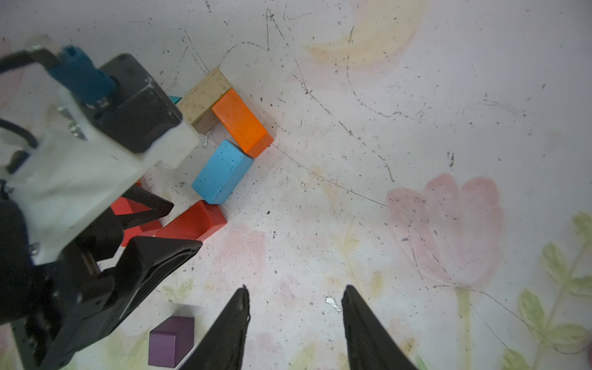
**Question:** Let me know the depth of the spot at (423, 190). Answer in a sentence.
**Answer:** The scene depth at the spot at (423, 190) is 21 cm.

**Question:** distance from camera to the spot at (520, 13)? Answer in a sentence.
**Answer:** The distance from the camera to the spot at (520, 13) is 21 cm.

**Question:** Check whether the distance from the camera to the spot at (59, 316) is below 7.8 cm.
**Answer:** Nope

